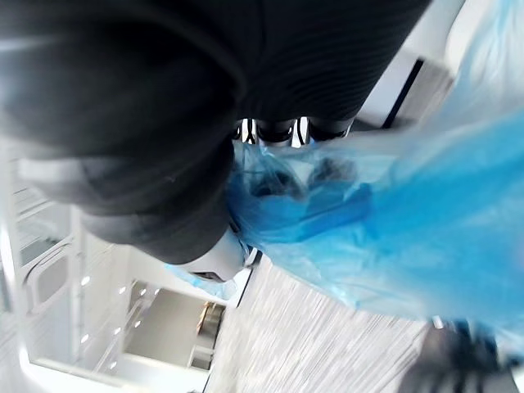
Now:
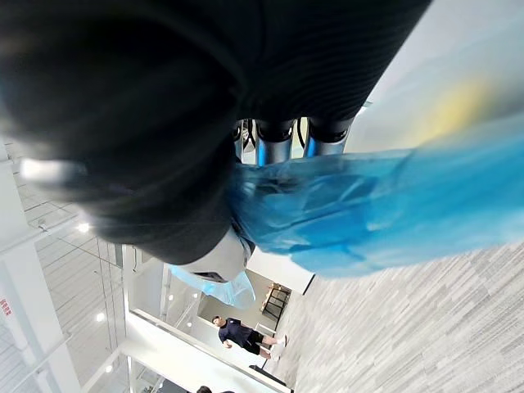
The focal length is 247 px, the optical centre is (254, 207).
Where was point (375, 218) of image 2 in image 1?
moved
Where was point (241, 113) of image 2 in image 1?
on the gripper
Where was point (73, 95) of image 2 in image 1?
on the gripper
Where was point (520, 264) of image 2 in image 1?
hidden
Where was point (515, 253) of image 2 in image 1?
hidden
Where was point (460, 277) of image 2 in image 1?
hidden
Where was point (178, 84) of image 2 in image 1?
on the gripper
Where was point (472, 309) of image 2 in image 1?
hidden
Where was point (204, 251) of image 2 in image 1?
on the gripper
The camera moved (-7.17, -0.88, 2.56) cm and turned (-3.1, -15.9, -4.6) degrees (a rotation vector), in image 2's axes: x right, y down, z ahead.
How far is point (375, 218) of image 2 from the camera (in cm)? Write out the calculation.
In image 1: it moved, so can't triangulate
Depth ≈ 6.1 cm
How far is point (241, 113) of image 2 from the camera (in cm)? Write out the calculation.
In image 1: it moves with the camera, so can't triangulate
Depth ≈ 7.1 cm
